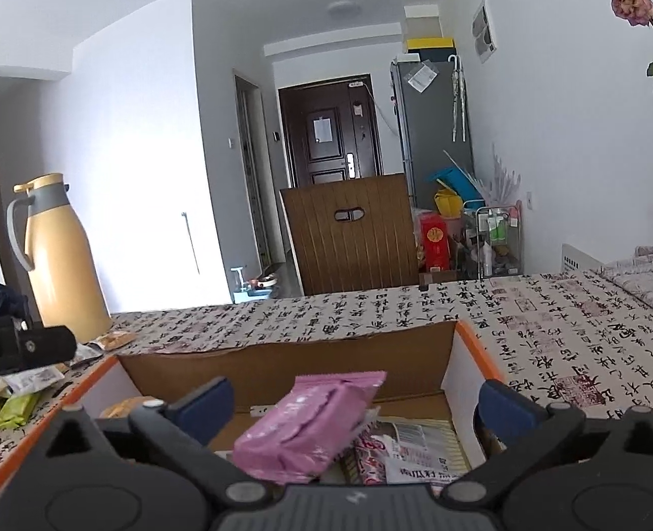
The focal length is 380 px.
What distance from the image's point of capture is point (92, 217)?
9.339 ft

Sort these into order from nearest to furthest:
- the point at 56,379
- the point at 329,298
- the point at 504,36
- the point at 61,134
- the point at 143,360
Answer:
the point at 143,360, the point at 56,379, the point at 329,298, the point at 504,36, the point at 61,134

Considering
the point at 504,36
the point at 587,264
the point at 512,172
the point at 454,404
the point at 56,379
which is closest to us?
the point at 454,404

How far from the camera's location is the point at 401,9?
128.53 inches

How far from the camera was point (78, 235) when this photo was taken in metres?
0.571

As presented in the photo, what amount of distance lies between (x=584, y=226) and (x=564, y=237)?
18.4cm

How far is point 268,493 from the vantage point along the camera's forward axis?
0.177 feet

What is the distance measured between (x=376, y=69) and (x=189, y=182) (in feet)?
9.450

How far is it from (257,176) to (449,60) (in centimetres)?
226.4

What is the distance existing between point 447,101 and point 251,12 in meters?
2.129

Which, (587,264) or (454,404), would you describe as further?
(587,264)

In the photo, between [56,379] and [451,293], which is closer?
[56,379]

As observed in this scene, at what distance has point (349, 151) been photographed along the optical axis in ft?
15.057

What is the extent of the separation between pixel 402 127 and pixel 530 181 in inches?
56.84

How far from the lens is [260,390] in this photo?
32.1 cm

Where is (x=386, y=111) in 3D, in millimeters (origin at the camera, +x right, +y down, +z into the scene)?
(707, -1922, 4349)

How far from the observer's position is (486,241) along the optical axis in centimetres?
183.2

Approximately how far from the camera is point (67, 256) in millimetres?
545

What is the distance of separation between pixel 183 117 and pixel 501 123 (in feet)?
7.193

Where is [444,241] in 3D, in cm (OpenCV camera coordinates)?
(58.8, -12.8, 182.1)

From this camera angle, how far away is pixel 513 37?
140.1 centimetres

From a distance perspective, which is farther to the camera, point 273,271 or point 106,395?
point 273,271

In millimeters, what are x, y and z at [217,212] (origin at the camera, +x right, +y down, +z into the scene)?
(-844, -412, 2803)
